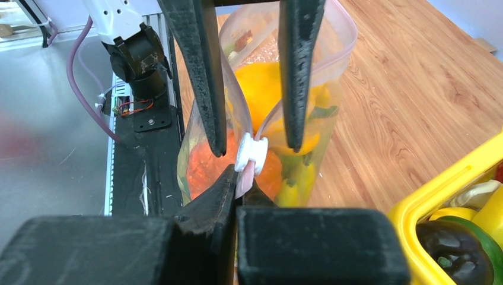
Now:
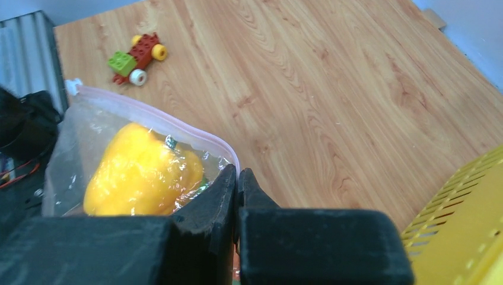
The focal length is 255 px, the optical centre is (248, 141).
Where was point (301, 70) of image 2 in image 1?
[364, 69]
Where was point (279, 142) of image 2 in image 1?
[344, 116]
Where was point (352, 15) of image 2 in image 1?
[409, 36]
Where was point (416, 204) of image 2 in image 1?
hidden
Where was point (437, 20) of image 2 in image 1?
[488, 46]
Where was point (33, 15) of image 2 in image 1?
[158, 14]
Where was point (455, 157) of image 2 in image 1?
out of view
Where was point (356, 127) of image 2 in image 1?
[412, 114]
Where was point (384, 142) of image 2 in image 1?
[438, 127]
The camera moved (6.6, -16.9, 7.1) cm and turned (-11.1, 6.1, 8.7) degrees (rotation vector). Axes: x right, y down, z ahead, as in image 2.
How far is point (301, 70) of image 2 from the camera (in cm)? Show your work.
Match in image 1: (364, 69)
Lens distortion: small
Without the rotation = (364, 69) rotated by (11.1, -6.1, -8.7) degrees = (324, 0)
Shift in y = 0 - 70 = -70 px
Pixels from centre = 0 - 141 = -141 px
Depth = (focal length × move down - pixels from centre × move ahead) / shift = (255 × (-16.9) - (-141) × 7.1) / (-70) = (-4309.5 - (-1001.1)) / (-70) = -3308.4 / (-70) = 47.3 cm
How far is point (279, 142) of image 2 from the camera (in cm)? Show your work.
Match in image 1: (344, 116)
Lens distortion: small
Without the rotation = (344, 116) rotated by (11.1, -6.1, -8.7) degrees = (309, 54)
Shift in y = 54 - 142 = -88 px
Pixels from centre = 54 - 141 = -87 px
Depth = (focal length × move down - pixels from centre × move ahead) / shift = (255 × (-16.9) - (-87) × 7.1) / (-88) = (-4309.5 - (-617.7)) / (-88) = -3691.8 / (-88) = 42.0 cm
